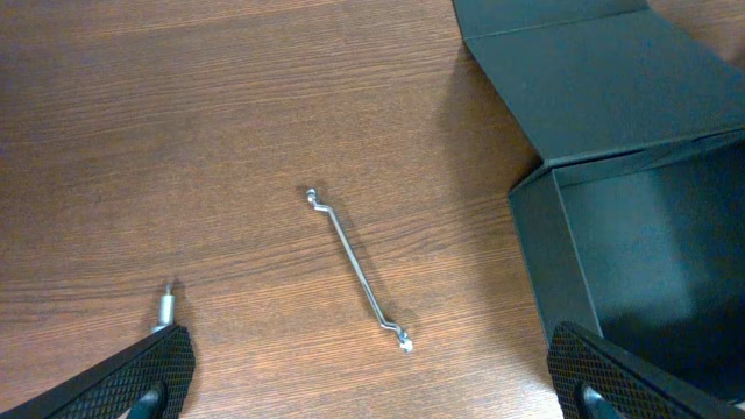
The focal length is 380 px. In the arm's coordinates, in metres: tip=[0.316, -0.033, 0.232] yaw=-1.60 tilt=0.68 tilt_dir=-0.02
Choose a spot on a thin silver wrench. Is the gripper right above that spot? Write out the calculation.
Thin silver wrench: pixel (404, 342)
Going straight down, the gripper lands at: (373, 311)
Error right in the picture ≈ 0.026 m
Error up in the picture ≈ -0.025 m
Picture right, in the arm's axes = (cos(yaw), sin(yaw)) = (cos(-1.60), sin(-1.60)) = (-0.029, -1.000)
Picture up, in the arm's axes = (-sin(yaw), cos(yaw)) = (1.000, -0.029)
Move = error right × picture right + error up × picture up = 0.026 × (-0.029, -1.000) + (-0.025) × (1.000, -0.029) = (-0.026, -0.025) m
Target = tip + move = (0.316, -0.033) + (-0.026, -0.025) = (0.290, -0.058) m
Distance to move = √((-0.026)² + (-0.025)²) = 0.036 m
Lined up (within 0.02 m)? 0.036 ≥ 0.02, so no
